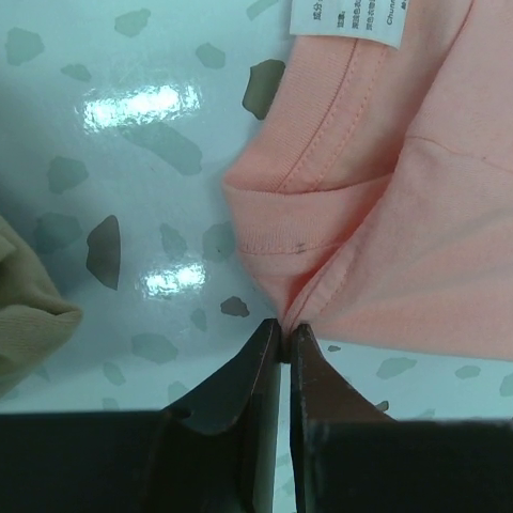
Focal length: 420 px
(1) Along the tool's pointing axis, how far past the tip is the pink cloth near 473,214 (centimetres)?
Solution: About 3.4 cm
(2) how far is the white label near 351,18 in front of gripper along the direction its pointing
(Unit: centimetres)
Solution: About 6.0 cm
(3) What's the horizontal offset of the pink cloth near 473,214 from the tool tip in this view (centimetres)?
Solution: Right 6.9 cm
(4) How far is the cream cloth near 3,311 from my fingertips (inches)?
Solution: About 3.3 in
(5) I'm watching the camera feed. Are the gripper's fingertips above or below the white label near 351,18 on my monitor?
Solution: Below
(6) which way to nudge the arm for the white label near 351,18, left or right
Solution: Right
